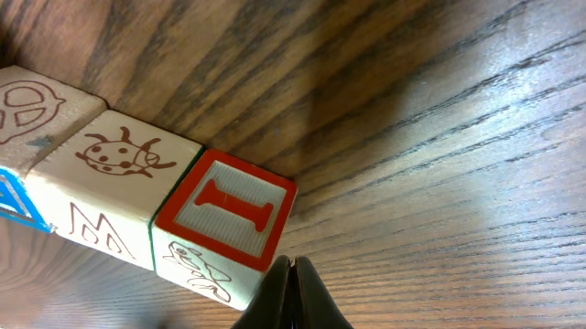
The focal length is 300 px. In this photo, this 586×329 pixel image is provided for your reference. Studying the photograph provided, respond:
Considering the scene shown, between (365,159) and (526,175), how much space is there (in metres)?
0.038

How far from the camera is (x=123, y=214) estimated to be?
7.1 centimetres

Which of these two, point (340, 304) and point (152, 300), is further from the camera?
point (152, 300)

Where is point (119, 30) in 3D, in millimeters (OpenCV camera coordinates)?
(-41, -32, 70)

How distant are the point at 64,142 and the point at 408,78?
0.086 meters

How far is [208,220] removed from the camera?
0.076m

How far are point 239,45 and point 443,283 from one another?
108 mm

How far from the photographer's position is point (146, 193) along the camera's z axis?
0.075 metres

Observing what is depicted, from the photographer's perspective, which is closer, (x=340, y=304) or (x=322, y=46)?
(x=322, y=46)

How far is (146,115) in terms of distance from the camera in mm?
87

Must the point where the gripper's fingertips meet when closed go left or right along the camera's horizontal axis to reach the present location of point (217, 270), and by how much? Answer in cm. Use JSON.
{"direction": "left", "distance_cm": 1.9}

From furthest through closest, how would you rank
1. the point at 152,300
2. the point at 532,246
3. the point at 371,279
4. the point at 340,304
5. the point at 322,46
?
1. the point at 152,300
2. the point at 340,304
3. the point at 371,279
4. the point at 532,246
5. the point at 322,46

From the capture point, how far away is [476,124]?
0.065 meters

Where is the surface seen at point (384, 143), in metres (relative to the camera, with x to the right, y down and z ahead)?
(0.023, -0.005, 0.074)

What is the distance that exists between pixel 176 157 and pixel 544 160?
0.301ft

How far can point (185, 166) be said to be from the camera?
3.24 inches

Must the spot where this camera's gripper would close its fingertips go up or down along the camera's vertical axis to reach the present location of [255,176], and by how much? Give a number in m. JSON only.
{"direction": "up", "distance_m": 0.031}

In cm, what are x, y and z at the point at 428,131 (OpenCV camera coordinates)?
(3.2, -0.8, 6.9)

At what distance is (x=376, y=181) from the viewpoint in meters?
0.083

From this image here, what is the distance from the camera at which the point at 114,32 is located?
0.071 m

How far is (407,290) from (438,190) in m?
0.058

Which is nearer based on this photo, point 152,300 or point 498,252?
point 498,252

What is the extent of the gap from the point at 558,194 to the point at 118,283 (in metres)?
0.233

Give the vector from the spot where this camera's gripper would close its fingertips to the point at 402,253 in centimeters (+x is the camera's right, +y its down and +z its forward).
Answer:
(3.9, -0.3, 0.8)

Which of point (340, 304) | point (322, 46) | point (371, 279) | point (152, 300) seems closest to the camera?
point (322, 46)

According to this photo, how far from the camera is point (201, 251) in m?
0.073

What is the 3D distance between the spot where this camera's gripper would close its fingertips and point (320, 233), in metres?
0.019
